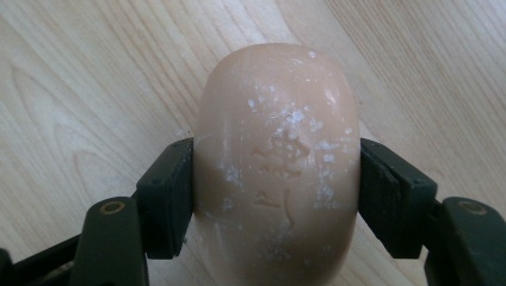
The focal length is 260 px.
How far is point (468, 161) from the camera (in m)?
0.120
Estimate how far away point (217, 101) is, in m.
0.078
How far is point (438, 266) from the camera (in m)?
0.064
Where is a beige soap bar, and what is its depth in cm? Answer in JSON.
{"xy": [276, 153], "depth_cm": 7.3}
